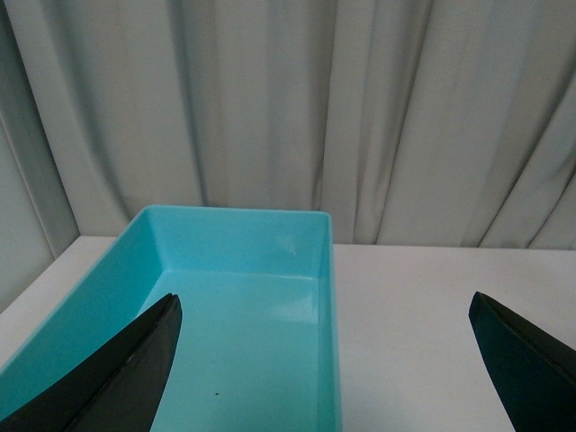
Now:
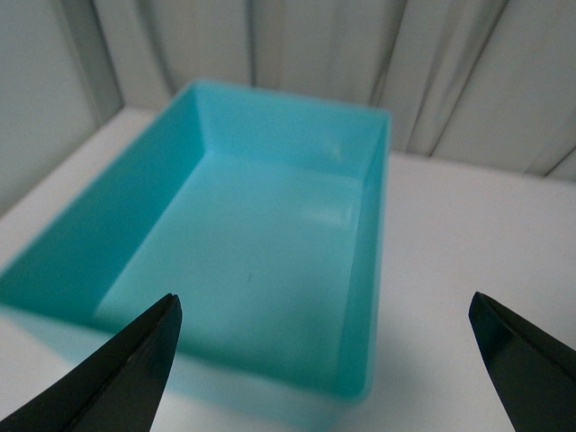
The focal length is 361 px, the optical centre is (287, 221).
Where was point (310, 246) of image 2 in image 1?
[276, 346]
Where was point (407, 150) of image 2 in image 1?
[353, 240]
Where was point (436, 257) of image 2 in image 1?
[398, 337]
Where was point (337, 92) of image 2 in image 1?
[281, 198]
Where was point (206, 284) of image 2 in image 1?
[173, 405]
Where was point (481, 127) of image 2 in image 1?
[411, 211]
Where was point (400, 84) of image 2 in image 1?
[334, 185]
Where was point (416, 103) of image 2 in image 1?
[351, 199]
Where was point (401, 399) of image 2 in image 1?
out of view
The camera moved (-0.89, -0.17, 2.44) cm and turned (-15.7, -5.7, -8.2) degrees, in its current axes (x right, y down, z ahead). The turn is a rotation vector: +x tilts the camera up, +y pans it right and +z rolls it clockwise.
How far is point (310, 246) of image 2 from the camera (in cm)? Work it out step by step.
Match in image 1: (276, 346)
Lens distortion: small
With the camera's turn undone = (276, 346) rotated by (15.7, 5.7, 8.2) degrees = (302, 243)
Disparity in x = 302 - 310 = -8 px, too small to triangulate
Depth by eye ≈ 39.0 cm
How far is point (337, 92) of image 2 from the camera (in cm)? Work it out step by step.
Match in image 1: (281, 198)
Lens distortion: small
With the camera's turn undone = (281, 198) rotated by (15.7, 5.7, 8.2) degrees = (329, 96)
Disparity in x = 329 - 337 = -8 px, too small to triangulate
Depth by eye ≈ 46.4 cm
